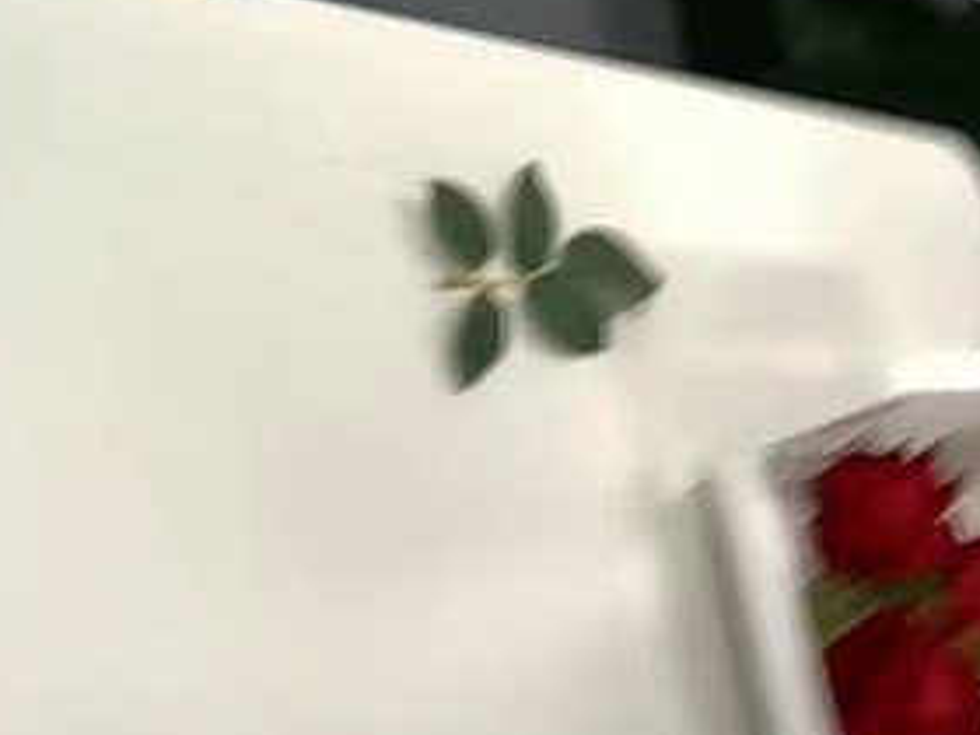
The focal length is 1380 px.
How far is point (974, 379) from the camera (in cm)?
65.9
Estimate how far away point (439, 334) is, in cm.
59.0
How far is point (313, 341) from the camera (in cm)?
54.2
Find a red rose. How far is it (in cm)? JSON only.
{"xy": [866, 516], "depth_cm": 67.8}
